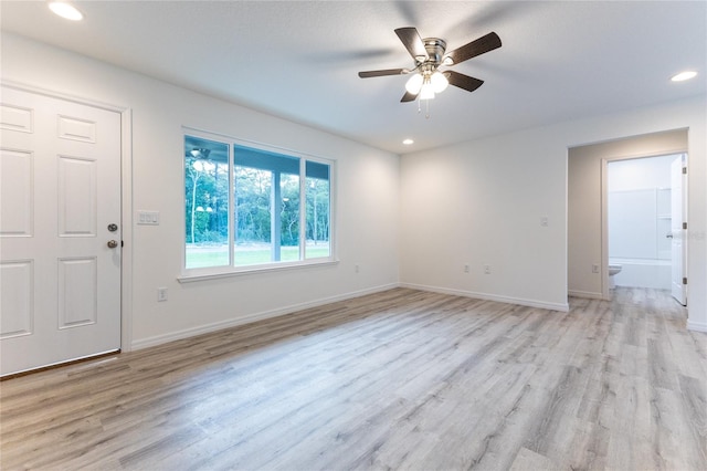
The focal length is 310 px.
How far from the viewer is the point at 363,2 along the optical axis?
192 cm

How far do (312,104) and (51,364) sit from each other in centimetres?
331

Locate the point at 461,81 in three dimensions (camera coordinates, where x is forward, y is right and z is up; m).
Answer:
(2.42, 0.85, 1.21)

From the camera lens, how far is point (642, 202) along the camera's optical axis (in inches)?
239

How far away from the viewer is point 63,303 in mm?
2477

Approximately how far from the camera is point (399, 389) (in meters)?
2.12

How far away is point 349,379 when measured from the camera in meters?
2.25

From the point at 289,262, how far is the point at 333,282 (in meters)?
0.81

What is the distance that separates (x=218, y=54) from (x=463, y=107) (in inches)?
102

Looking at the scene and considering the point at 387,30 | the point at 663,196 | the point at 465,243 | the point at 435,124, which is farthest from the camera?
the point at 663,196

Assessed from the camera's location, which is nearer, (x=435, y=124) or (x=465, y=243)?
(x=435, y=124)

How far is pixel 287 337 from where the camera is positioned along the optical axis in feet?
10.2

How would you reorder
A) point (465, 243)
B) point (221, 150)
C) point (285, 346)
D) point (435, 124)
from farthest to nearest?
point (465, 243) → point (435, 124) → point (221, 150) → point (285, 346)

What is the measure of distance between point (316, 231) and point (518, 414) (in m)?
3.33

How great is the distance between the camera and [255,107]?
3.58 metres

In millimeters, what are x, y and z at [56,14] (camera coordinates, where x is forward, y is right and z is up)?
(2047, -1975, 1468)

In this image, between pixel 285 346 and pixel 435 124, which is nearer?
pixel 285 346

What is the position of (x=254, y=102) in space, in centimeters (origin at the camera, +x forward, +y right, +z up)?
(342, -110, 148)

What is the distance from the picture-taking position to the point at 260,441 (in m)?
1.60

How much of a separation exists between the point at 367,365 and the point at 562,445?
4.35 feet

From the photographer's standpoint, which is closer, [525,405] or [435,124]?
[525,405]

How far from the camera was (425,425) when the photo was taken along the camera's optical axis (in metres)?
1.73

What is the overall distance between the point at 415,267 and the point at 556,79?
11.5 ft
